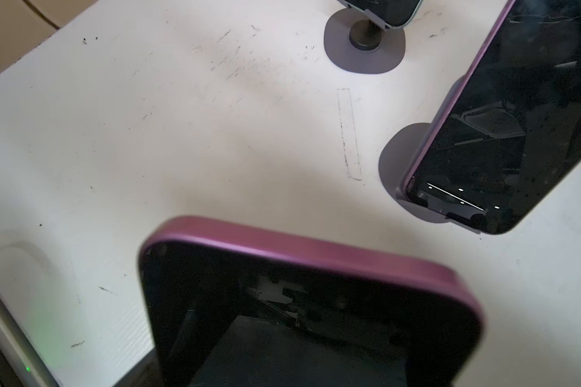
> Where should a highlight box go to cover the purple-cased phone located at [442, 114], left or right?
right
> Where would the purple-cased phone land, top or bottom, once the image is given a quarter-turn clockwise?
bottom
